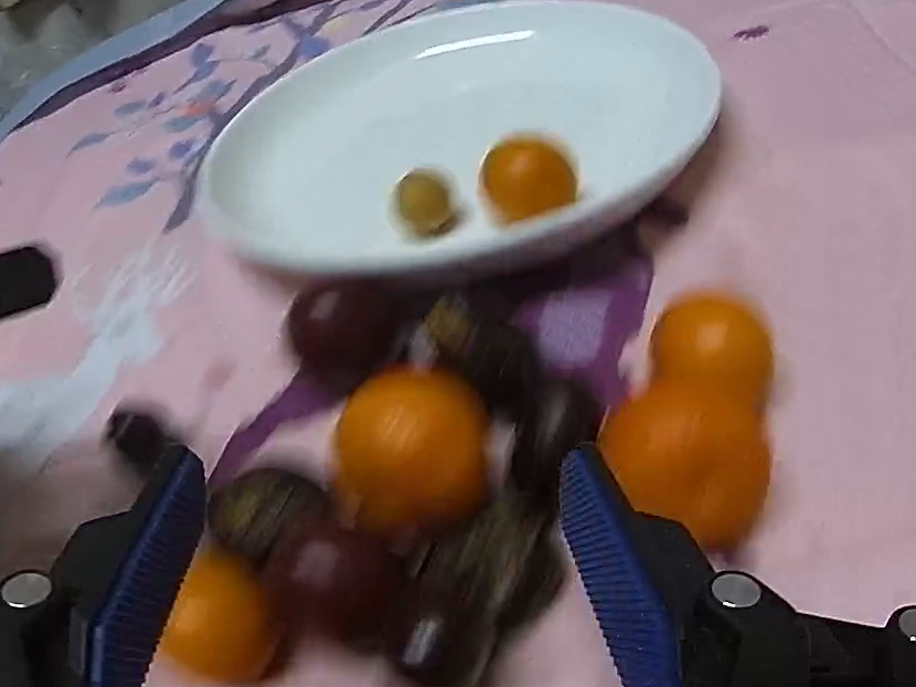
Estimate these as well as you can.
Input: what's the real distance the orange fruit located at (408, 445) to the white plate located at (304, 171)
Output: 22.8 centimetres
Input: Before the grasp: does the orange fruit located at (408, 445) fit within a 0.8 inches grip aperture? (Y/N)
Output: N
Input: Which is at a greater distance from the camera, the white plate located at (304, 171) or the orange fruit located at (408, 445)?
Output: the white plate
